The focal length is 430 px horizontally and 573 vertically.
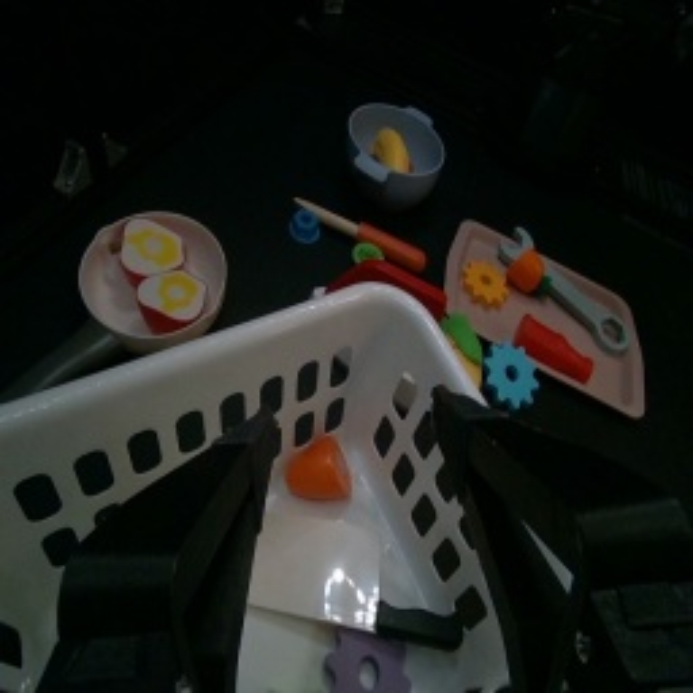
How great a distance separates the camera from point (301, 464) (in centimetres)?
32.2

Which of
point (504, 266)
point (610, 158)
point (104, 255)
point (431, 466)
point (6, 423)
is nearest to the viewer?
point (6, 423)

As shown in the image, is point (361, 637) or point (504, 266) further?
point (504, 266)

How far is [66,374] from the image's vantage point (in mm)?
330

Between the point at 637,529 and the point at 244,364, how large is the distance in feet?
0.652

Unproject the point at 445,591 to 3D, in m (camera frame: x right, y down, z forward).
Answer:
(0.068, 0.126, 0.294)

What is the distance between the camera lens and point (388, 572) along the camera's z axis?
314 mm

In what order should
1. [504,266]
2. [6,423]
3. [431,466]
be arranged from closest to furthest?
[6,423]
[431,466]
[504,266]

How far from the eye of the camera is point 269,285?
437 millimetres

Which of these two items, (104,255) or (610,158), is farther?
(610,158)

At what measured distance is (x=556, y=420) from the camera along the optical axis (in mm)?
421

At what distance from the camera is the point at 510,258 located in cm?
50.9

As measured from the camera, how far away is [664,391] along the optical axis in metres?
0.475

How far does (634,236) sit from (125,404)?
0.690 meters

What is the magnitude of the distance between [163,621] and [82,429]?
16.5 cm

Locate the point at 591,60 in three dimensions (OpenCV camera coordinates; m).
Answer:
(0.340, -0.303, 0.587)

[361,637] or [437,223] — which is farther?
[437,223]

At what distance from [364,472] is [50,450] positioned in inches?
8.41

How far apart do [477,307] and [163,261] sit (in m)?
0.325

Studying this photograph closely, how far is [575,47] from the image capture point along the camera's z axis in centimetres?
58.6

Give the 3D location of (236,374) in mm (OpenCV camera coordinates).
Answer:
(-63, 11, 240)

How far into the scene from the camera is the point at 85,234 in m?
0.423

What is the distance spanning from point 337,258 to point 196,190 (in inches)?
6.79
